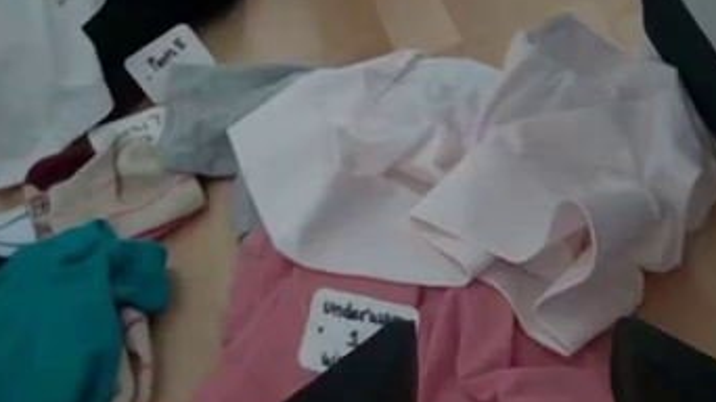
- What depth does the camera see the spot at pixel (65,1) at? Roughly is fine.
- ~0.45 m
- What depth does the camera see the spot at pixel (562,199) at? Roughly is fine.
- ~0.26 m
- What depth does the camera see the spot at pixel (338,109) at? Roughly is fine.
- ~0.34 m
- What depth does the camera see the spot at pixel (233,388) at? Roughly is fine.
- ~0.29 m
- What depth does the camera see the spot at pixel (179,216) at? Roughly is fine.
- ~0.38 m
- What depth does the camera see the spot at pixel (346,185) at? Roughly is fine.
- ~0.31 m
